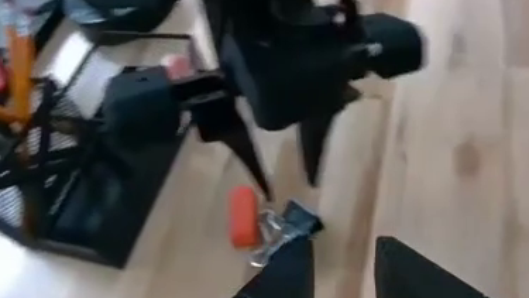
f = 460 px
**How far should you strafe to line up with the clips at x=285, y=223? Report lengths in meters.**
left by 0.029

**How far past the fingertips, in the pointing direction, is the clips at x=285, y=223? Report lengths in meters. Leave out the unit.**
0.205

